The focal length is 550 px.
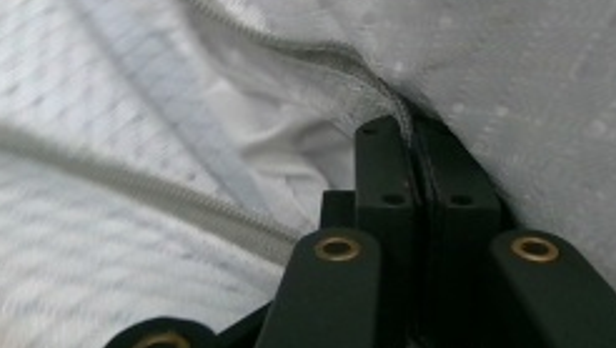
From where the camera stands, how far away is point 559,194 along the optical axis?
0.081 metres

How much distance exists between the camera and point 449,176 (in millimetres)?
83

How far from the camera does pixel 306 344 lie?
0.181ft

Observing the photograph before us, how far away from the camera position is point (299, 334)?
0.057m

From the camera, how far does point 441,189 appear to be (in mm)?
79

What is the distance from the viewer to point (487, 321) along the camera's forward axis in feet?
0.233

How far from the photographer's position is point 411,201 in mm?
78

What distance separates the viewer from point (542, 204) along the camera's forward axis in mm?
83

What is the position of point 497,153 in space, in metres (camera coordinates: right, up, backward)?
(0.031, 0.003, -0.086)

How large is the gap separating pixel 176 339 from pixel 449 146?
56 millimetres

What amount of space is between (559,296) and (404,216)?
0.077ft

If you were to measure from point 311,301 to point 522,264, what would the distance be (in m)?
0.026

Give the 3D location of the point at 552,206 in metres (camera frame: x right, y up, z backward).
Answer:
(0.038, -0.005, -0.082)

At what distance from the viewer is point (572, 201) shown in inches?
3.17

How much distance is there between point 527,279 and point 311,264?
26 millimetres

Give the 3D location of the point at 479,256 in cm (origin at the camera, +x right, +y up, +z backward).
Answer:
(2.4, -1.1, -7.5)
